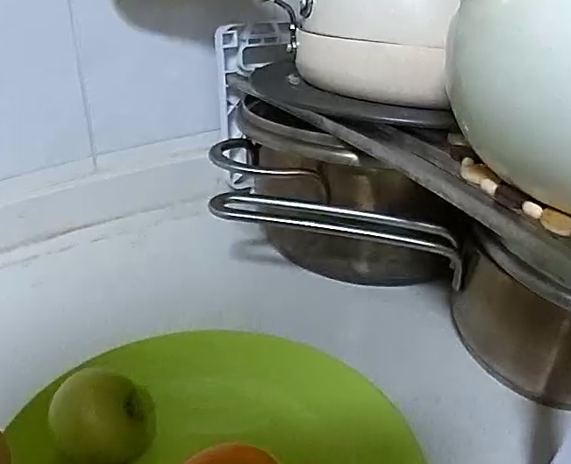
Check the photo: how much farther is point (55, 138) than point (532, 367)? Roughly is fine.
Roughly 156mm.
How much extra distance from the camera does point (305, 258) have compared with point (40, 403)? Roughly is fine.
Roughly 144mm.
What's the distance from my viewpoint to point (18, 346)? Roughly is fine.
Roughly 333mm.
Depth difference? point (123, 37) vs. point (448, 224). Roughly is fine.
Roughly 84mm.
